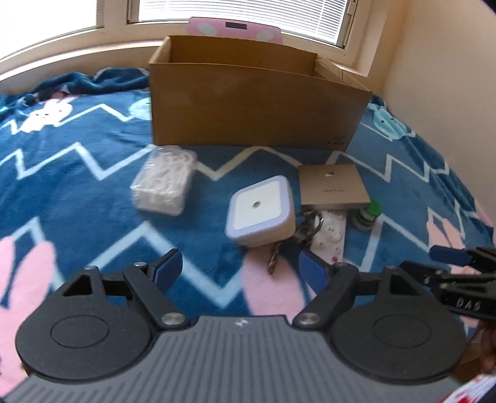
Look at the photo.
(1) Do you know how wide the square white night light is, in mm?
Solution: 68 mm
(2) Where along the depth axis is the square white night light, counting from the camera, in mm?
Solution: 214 mm
